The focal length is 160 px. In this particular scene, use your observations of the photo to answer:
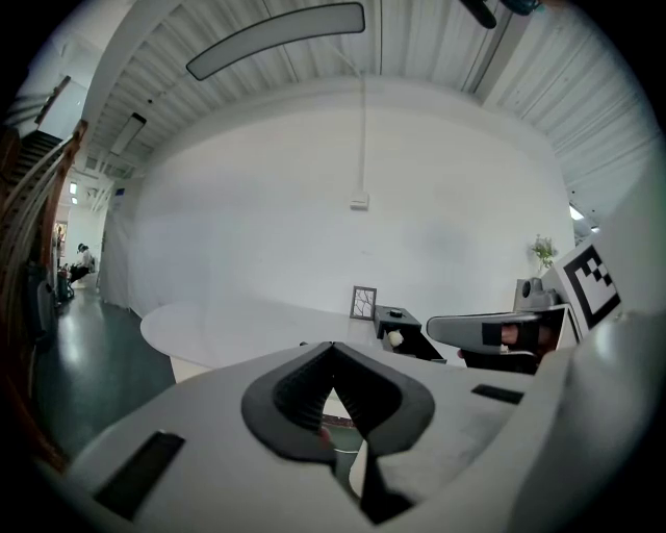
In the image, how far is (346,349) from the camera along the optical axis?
0.312 feet

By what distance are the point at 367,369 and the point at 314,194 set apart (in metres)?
0.855

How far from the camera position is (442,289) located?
0.675m

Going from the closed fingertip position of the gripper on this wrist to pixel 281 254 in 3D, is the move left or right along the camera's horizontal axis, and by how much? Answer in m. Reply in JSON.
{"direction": "left", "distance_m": 0.280}

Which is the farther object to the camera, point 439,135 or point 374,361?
point 439,135

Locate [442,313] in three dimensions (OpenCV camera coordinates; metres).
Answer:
(0.544, 0.238, 0.668)

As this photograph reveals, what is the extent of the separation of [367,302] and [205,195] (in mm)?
1344

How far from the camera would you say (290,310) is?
703mm

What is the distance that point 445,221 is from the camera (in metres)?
0.685

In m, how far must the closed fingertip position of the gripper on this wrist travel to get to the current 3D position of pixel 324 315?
0.601

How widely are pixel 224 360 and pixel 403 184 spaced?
989 mm

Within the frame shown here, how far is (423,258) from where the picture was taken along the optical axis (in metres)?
0.698

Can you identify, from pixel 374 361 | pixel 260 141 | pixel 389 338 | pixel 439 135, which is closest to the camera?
pixel 374 361

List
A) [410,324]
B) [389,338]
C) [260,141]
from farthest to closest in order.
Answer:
[260,141] → [410,324] → [389,338]

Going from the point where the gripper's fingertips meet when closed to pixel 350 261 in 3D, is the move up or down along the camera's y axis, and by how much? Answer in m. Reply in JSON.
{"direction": "up", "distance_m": 0.074}

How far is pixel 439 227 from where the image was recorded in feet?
2.262

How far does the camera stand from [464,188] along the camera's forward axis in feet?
2.195

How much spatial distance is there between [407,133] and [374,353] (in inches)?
45.24

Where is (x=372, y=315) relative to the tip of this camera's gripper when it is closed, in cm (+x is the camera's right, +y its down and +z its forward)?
(17.2, 17.7, 58.3)

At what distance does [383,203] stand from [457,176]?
1.607ft

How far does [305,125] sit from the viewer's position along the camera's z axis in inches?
32.71

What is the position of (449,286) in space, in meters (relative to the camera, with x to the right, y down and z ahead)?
(0.573, 0.103, 0.670)

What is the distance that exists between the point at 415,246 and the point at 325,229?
45.4 cm

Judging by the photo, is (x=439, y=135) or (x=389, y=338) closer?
(x=389, y=338)

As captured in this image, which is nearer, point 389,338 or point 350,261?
point 389,338

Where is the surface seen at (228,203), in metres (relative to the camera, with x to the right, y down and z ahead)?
(-0.690, -0.414, 0.888)

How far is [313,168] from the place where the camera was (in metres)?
0.804
